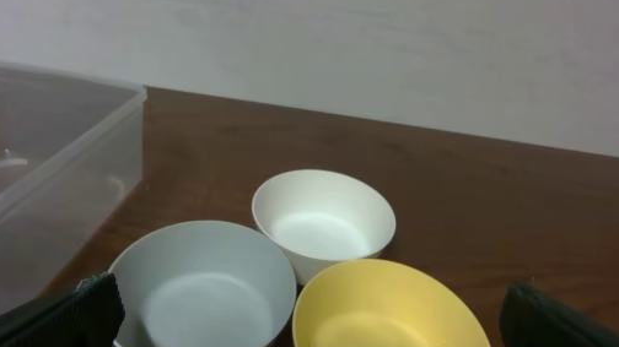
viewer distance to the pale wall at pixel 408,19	20.9 inches
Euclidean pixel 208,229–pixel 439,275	8.0 inches
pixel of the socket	not in the image
